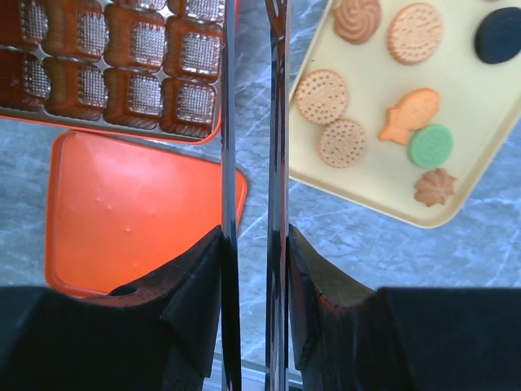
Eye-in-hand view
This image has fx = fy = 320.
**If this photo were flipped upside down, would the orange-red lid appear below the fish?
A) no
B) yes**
A)

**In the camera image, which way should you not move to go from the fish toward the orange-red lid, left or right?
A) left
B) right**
B)

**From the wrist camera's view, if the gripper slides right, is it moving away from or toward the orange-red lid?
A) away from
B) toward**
A)

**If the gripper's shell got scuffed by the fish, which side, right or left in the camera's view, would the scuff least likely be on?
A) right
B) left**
B)

